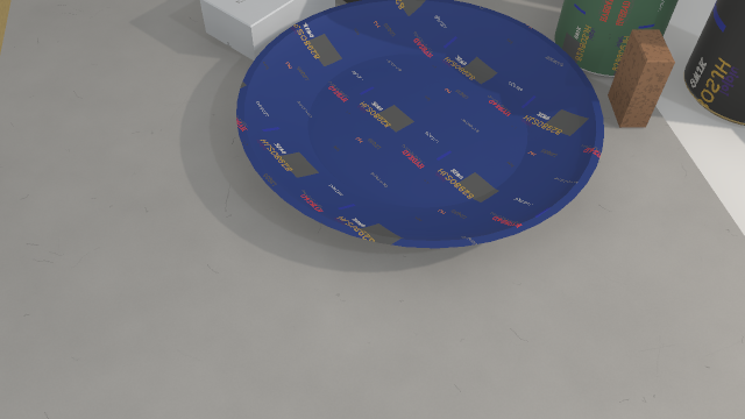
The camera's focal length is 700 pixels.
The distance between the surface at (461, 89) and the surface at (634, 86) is 4.0 in.
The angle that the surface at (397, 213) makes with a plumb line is 69°.
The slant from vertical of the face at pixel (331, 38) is 65°.
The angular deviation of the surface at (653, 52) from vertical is 90°.
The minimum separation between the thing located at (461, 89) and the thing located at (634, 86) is 0.7 in.
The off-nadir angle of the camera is 39°.
